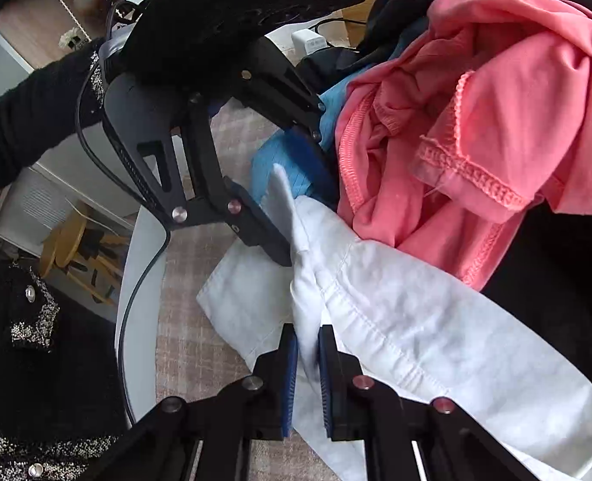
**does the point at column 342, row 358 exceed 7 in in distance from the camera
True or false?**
False

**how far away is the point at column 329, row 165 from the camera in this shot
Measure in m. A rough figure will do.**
0.17 m

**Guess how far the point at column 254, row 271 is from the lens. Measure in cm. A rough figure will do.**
17 cm

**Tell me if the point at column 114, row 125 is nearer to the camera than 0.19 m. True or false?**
True

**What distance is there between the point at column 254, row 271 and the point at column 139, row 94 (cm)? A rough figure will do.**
13 cm

